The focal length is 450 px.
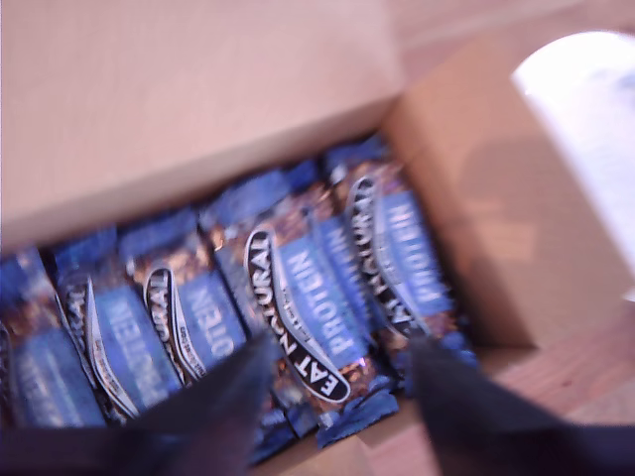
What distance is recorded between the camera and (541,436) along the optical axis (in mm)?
63

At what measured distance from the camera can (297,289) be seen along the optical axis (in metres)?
0.224

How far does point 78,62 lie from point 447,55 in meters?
0.264

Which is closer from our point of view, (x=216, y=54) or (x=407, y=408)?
(x=216, y=54)

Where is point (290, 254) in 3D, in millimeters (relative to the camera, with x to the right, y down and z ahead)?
(-17, 5, 228)

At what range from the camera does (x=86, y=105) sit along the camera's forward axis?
180 millimetres

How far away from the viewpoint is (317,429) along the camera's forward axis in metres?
0.229

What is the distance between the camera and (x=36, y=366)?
0.199 metres

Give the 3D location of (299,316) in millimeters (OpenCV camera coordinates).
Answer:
(-12, 36, 222)

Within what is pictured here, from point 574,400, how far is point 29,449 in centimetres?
33.0

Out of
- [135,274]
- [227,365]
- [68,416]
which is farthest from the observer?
[135,274]

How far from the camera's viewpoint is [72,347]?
21.1cm

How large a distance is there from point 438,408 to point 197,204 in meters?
0.187

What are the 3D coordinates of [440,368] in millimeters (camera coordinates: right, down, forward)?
(26, 28, 102)

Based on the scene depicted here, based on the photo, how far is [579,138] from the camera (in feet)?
1.104

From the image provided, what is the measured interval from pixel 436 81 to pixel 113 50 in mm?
143

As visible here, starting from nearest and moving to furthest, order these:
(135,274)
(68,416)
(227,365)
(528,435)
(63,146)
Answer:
(528,435) < (227,365) < (63,146) < (68,416) < (135,274)

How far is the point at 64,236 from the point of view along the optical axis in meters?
0.224

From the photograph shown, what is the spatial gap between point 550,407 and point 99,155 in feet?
0.994

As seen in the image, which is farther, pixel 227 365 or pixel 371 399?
pixel 371 399

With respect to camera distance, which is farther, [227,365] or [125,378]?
[125,378]

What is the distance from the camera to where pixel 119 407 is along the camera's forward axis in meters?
0.213

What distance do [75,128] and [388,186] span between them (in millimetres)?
151
